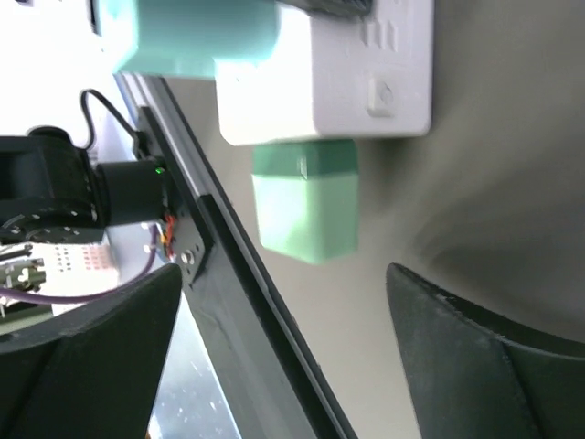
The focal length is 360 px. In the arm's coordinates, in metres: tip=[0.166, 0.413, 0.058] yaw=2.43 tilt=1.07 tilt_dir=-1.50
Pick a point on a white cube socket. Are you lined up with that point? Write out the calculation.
White cube socket: pixel (338, 78)
Going straight down, the gripper lands at: (361, 251)
Offset right in the picture ≈ 0.033 m (measured parallel to the ground, though from here the point appears left of the landing spot)
Offset up in the picture ≈ 0.071 m
Picture right, in the arm's axes = (cos(yaw), sin(yaw)) = (cos(2.43), sin(2.43)) = (-0.757, 0.653)
Picture up, in the arm's axes = (-sin(yaw), cos(yaw)) = (-0.653, -0.757)
Move = offset right * picture right + offset up * picture up = 0.033 * (-0.757, 0.653) + 0.071 * (-0.653, -0.757) = (-0.071, -0.032) m
Goal = tip + move = (0.166, 0.413) + (-0.071, -0.032) = (0.095, 0.381) m
Distance to move = sqrt((-0.071)^2 + (-0.032)^2) = 0.078 m
Lined up (within 0.02 m)? 0.078 >= 0.02, so no
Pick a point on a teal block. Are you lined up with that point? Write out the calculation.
Teal block: pixel (151, 37)
Going straight down, the gripper lands at: (361, 251)
Offset right in the picture ≈ 0.016 m (measured parallel to the ground, though from here the point appears left of the landing spot)
Offset up in the picture ≈ 0.077 m
Picture right, in the arm's axes = (cos(yaw), sin(yaw)) = (cos(2.43), sin(2.43)) = (-0.757, 0.653)
Picture up, in the arm's axes = (-sin(yaw), cos(yaw)) = (-0.653, -0.757)
Move = offset right * picture right + offset up * picture up = 0.016 * (-0.757, 0.653) + 0.077 * (-0.653, -0.757) = (-0.062, -0.048) m
Goal = tip + move = (0.166, 0.413) + (-0.062, -0.048) = (0.104, 0.365) m
Distance to move = sqrt((-0.062)^2 + (-0.048)^2) = 0.078 m
Lined up (within 0.02 m)? 0.078 >= 0.02, so no
